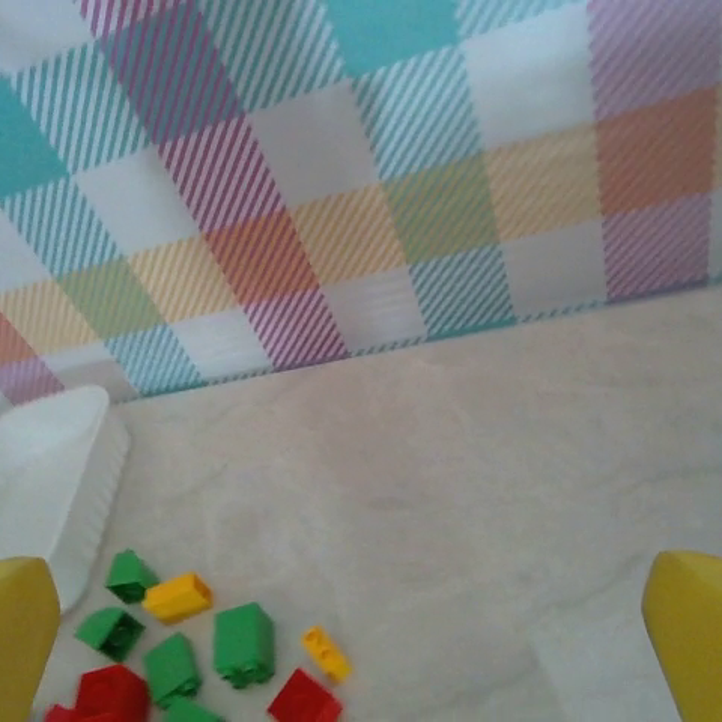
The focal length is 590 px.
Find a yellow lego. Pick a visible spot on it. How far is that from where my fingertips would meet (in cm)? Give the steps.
Where the fingertips would meet: at (348, 585), depth: about 9.3 cm
Yellow lego: at (181, 597), depth: about 43.0 cm
Ahead = object depth - fingertip depth = 43.0 - 9.3 = 33.7 cm
Right of the fingertips: about -11.7 cm
Down from the fingertips: about 13.7 cm
Straight-line distance = sqrt(ahead^2 + right^2 + down^2) = sqrt(33.7^2 + (-11.7)^2 + 13.7^2) = 38.2 cm
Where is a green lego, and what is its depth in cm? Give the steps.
Position in the image: (244, 638)
Edge pixels: (214, 646), (273, 646)
Apparent size = 273 - 214 = 59 px
Physical size: about 3.9 cm
Distance = focal length * physical size / apparent size = 590 * 3.9 / 59 = 39.0 cm
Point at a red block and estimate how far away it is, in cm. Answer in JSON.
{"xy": [297, 692], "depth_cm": 35.6}
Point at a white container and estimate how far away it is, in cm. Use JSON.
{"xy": [30, 492], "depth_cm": 61.8}
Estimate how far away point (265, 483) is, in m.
0.523
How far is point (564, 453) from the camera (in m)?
0.443
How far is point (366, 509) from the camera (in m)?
0.468
